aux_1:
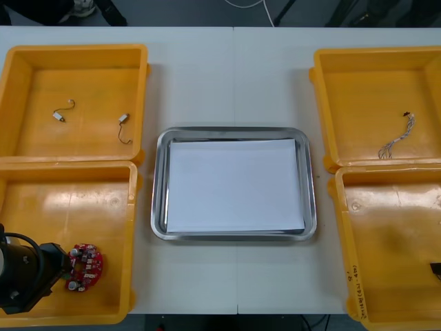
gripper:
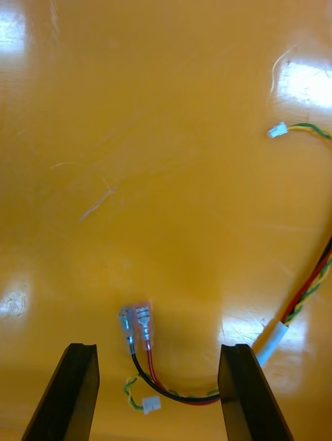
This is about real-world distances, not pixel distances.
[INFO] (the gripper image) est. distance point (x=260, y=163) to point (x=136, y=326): 4 in
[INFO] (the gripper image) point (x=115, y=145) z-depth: 4 in
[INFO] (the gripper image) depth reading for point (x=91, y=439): 6 in
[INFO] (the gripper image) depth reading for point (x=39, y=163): 4 in
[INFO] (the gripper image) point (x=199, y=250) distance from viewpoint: 5 in
